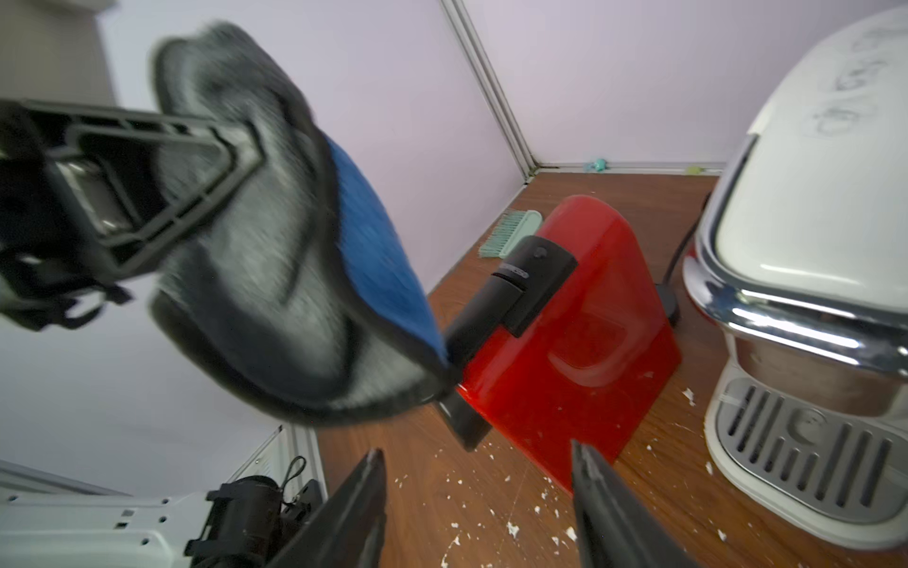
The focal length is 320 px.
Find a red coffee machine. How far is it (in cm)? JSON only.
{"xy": [563, 348], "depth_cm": 24.1}
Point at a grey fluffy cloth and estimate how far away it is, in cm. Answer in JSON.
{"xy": [260, 308], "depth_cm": 14.2}
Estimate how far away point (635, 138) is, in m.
0.567
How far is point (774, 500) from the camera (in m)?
0.225
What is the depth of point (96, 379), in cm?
49.2
